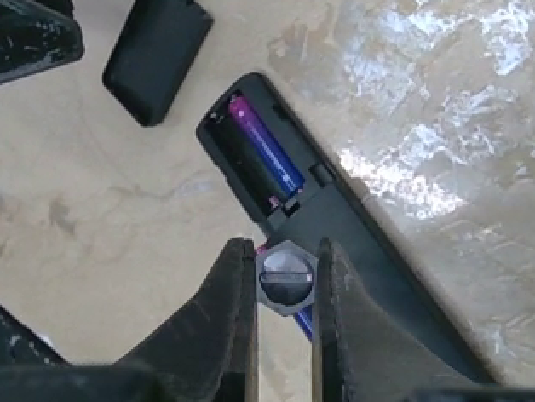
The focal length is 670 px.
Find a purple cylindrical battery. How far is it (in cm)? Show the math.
Location: (287, 174)
Edges: (234, 95), (296, 192)
Size in pixels = sqrt((296 - 234)^2 + (192 - 95)^2) = 115 px
Actual size ≈ 4.4 cm
Depth = focal length * actual size / size in pixels = 670 * 4.4 / 115 = 25.6 cm
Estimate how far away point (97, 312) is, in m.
0.325
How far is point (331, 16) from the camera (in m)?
0.238
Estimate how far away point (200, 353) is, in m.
0.086
